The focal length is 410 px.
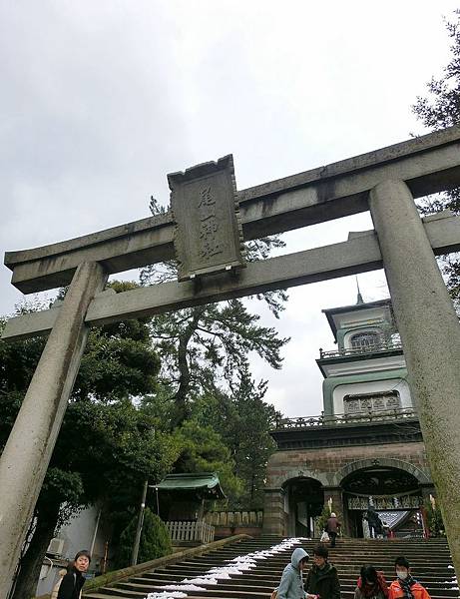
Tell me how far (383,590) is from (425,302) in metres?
3.28

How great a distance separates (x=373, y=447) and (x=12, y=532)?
16.1 m

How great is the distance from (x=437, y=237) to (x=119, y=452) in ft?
26.5

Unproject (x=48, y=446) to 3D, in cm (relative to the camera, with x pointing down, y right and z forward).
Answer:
(157, -194, 441)

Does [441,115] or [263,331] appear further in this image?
[263,331]

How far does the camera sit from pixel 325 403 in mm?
21391

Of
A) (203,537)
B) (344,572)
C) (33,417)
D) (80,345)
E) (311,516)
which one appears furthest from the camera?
(311,516)

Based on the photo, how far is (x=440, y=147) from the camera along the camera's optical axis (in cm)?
463

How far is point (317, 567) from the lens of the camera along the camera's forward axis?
466cm

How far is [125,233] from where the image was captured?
5910 mm

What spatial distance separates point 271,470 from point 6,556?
51.0 ft

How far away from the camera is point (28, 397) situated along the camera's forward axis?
15.1 ft

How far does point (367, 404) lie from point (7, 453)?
19372 millimetres

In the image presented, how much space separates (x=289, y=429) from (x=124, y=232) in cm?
1497

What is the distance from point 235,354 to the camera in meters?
20.0

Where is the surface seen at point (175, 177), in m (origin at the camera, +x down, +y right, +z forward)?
(-1.62, -0.73, 5.46)

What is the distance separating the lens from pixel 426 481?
618 inches

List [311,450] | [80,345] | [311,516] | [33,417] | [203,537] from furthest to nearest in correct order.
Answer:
[311,516] > [311,450] > [203,537] > [80,345] > [33,417]

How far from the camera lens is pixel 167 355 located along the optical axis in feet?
64.6

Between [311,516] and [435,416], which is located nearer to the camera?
[435,416]

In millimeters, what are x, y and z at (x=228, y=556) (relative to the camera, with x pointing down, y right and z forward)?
(6920, -54, 11102)

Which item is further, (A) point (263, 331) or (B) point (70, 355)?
(A) point (263, 331)

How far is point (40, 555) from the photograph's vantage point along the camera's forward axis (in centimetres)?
865
